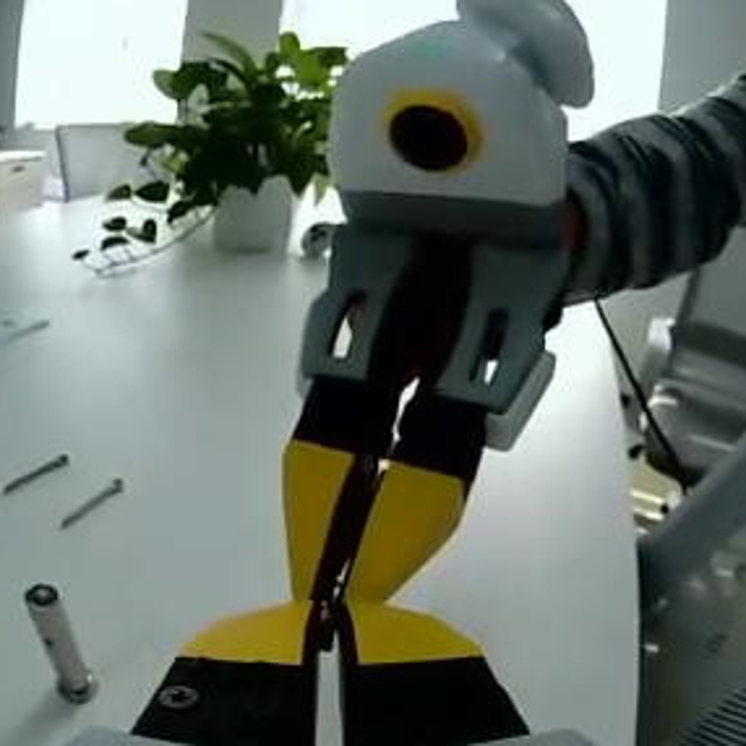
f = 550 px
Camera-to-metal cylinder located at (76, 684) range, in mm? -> 184 millimeters
